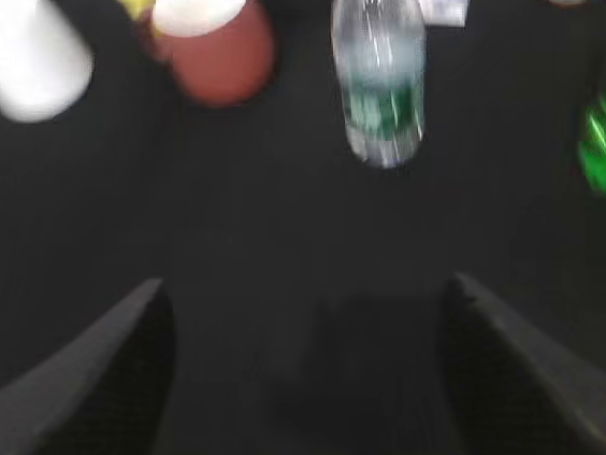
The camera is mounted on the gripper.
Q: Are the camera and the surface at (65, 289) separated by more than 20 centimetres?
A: yes
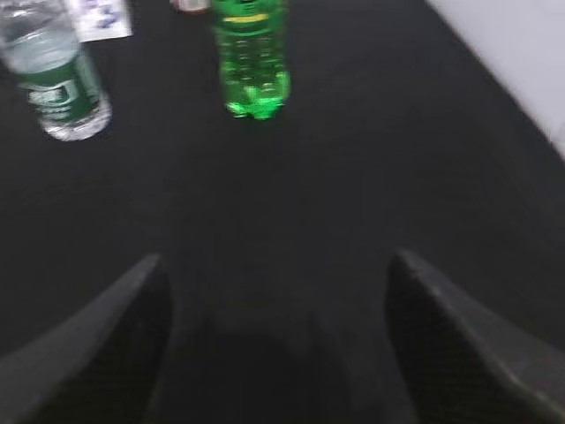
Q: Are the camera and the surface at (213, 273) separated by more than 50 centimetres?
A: no
